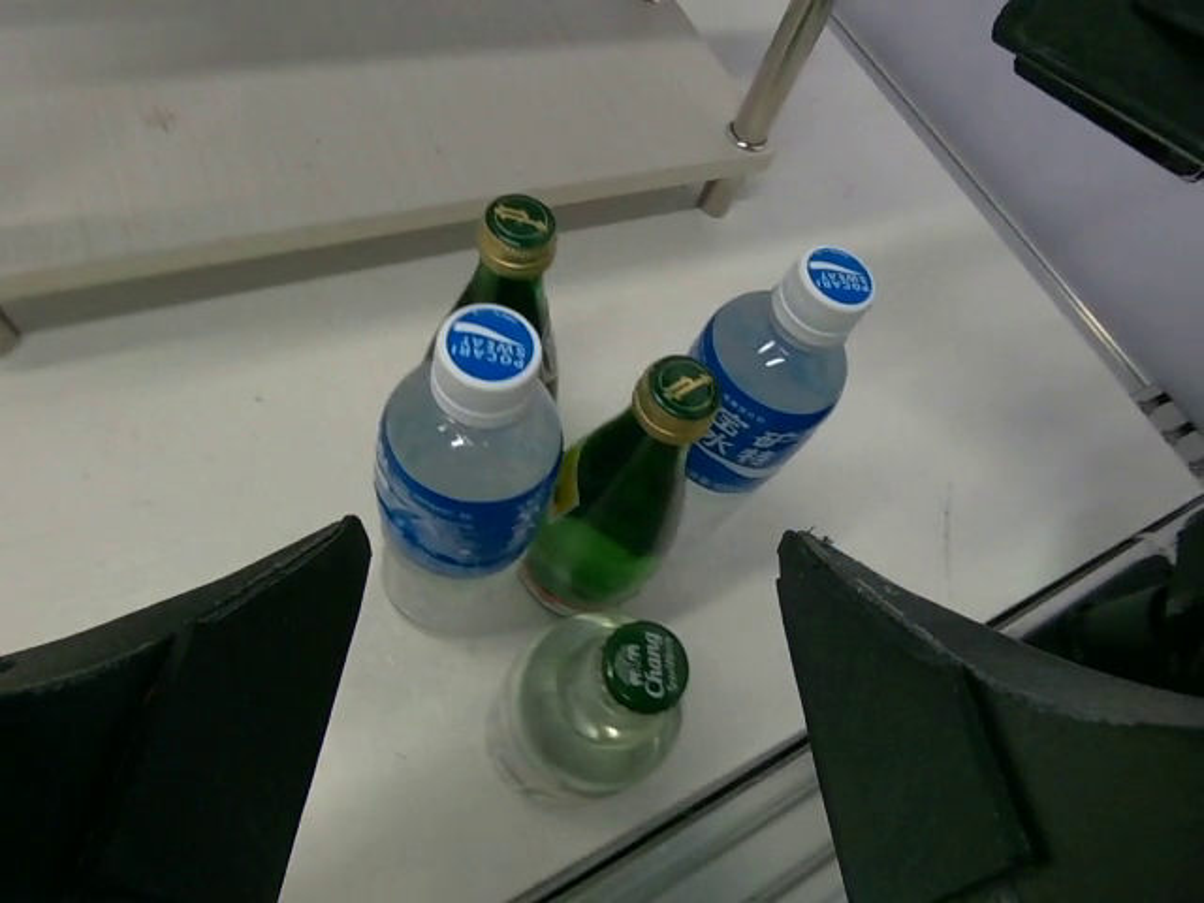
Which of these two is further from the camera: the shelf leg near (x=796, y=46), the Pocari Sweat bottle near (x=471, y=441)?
It would be the shelf leg.

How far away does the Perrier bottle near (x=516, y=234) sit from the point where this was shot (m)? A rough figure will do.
0.25 meters.

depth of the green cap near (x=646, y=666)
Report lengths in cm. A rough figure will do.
It's roughly 21 centimeters from the lens.

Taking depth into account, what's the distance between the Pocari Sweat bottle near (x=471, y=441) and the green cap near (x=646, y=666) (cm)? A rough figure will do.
Straight line: 9 centimeters.

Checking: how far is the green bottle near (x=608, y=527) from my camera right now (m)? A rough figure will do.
0.30 meters or so.

